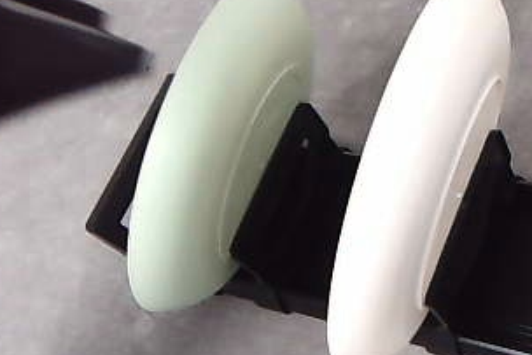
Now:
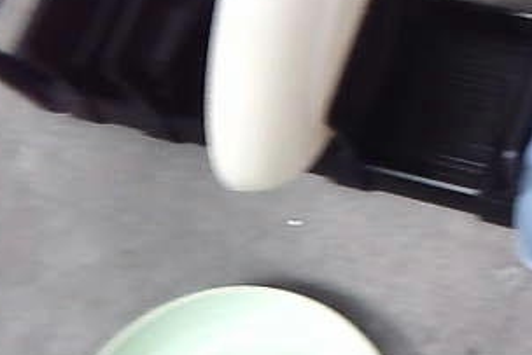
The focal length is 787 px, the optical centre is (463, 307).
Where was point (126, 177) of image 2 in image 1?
[231, 342]
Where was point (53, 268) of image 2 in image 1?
out of view
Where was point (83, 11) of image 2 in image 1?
hidden
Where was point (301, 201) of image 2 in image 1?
out of view
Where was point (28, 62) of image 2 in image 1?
hidden
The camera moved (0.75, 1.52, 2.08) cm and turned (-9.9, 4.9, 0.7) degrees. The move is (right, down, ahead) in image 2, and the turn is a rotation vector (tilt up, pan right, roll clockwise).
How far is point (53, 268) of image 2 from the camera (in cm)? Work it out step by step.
Match in image 1: out of view, so can't triangulate
Depth by eye ≈ 47.0 cm
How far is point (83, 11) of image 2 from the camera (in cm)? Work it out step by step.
Match in image 1: hidden, so can't triangulate
Depth by eye ≈ 46.5 cm
